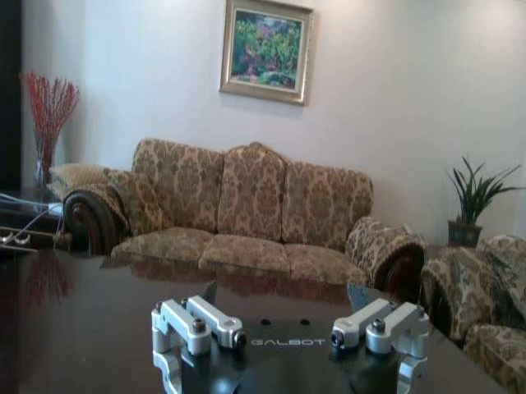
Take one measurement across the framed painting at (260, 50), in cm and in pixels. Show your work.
Real span: about 79.1 cm
Opposite edges: (223, 48), (308, 54)
Span in the image = sqrt((308 - 223)^2 + (54 - 48)^2) = 85 px
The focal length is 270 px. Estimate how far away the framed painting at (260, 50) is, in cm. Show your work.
Distance from the camera = focal length * real span / span in the image = 270 * 79.1 / 85 = 251.3 cm
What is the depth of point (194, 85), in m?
2.511
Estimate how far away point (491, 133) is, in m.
2.589
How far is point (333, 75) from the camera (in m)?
2.529
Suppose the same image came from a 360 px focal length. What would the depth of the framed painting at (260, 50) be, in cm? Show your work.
Distance from the camera = focal length * real span / span in the image = 360 * 79.1 / 85 = 335.0 cm
